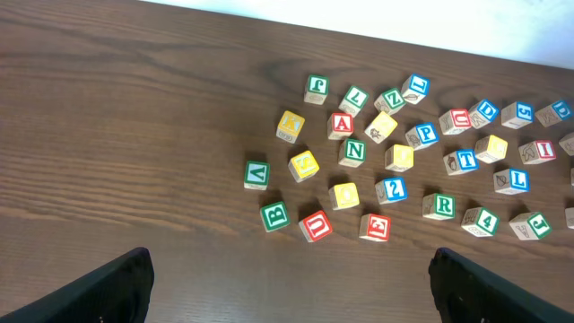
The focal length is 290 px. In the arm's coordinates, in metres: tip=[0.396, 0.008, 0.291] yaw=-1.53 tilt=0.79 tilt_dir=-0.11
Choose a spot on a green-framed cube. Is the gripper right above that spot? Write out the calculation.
Green-framed cube: pixel (353, 147)
Going straight down, the gripper lands at: (253, 261)
Gap right in the image ~ 0.130 m
Gap up in the image ~ 0.152 m
Image right, in the arm's axes = (cos(yaw), sin(yaw)) = (cos(-1.53), sin(-1.53)) = (0.041, -0.999)
Image up, in the arm's axes = (-sin(yaw), cos(yaw)) = (0.999, 0.041)
Move = gap right * image right + gap up * image up = 0.130 * (0.041, -0.999) + 0.152 * (0.999, 0.041) = (0.157, -0.124) m
Goal = tip + move = (0.396, 0.008) + (0.157, -0.124) = (0.553, -0.116) m
Length of the move = sqrt(0.157**2 + (-0.124)**2) = 0.200 m
Lined up (within 0.02 m)? 0.200 >= 0.02, so no
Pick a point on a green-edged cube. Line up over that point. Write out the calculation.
Green-edged cube: pixel (273, 212)
Going straight down, the gripper lands at: (253, 261)
Gap right in the image ~ 0.021 m
Gap up in the image ~ 0.060 m
Image right, in the arm's axes = (cos(yaw), sin(yaw)) = (cos(-1.53), sin(-1.53)) = (0.041, -0.999)
Image up, in the arm's axes = (-sin(yaw), cos(yaw)) = (0.999, 0.041)
Move = gap right * image right + gap up * image up = 0.021 * (0.041, -0.999) + 0.060 * (0.999, 0.041) = (0.061, -0.019) m
Goal = tip + move = (0.396, 0.008) + (0.061, -0.019) = (0.457, -0.011) m
Length of the move = sqrt(0.061**2 + (-0.019)**2) = 0.064 m
Already lined up (within 0.02 m)? 0.064 >= 0.02, so no
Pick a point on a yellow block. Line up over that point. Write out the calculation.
Yellow block: pixel (291, 121)
Going straight down, the gripper lands at: (253, 261)
Gap right in the image ~ 0.044 m
Gap up in the image ~ 0.185 m
Image right, in the arm's axes = (cos(yaw), sin(yaw)) = (cos(-1.53), sin(-1.53)) = (0.041, -0.999)
Image up, in the arm's axes = (-sin(yaw), cos(yaw)) = (0.999, 0.041)
Move = gap right * image right + gap up * image up = 0.044 * (0.041, -0.999) + 0.185 * (0.999, 0.041) = (0.187, -0.036) m
Goal = tip + move = (0.396, 0.008) + (0.187, -0.036) = (0.583, -0.028) m
Length of the move = sqrt(0.187**2 + (-0.036)**2) = 0.190 m
Already lined up (within 0.02 m)? 0.190 >= 0.02, so no
